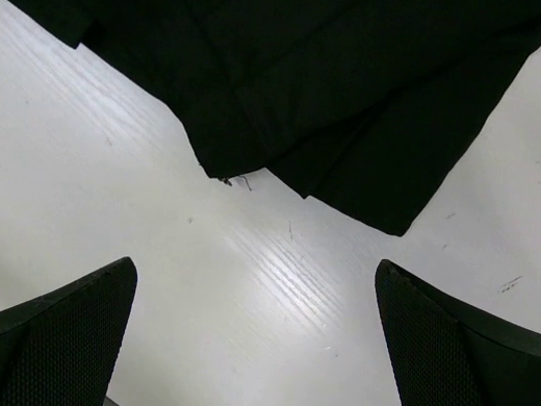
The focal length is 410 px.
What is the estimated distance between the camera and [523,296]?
288mm

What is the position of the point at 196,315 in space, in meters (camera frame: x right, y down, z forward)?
(-0.060, 0.090, 0.324)

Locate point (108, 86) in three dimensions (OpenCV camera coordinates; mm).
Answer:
(-103, -74, 261)

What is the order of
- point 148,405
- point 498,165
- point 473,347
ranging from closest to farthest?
point 473,347 < point 498,165 < point 148,405

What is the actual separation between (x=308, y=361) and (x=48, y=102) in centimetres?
27.2

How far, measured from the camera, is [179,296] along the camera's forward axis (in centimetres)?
31.8

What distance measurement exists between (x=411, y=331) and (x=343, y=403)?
0.901 feet

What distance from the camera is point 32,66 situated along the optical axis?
10.26 inches

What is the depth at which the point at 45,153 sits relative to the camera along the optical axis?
0.28m

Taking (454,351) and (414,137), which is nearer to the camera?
(454,351)

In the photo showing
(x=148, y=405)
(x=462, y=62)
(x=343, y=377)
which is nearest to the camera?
(x=462, y=62)

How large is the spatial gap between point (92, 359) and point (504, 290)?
0.922 ft

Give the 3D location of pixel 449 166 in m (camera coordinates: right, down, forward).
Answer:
(0.112, -0.023, 0.255)

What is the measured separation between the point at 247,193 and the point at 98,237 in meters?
0.12

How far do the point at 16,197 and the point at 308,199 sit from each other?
0.21 meters

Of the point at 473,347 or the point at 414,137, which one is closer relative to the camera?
the point at 473,347

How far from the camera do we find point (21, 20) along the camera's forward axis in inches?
9.87

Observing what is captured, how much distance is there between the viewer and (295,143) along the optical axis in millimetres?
252

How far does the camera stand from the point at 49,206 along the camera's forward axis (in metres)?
0.30

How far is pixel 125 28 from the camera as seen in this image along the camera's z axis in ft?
0.78

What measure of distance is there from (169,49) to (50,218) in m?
0.16

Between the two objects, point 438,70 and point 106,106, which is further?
point 106,106

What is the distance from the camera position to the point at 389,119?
24.4 cm
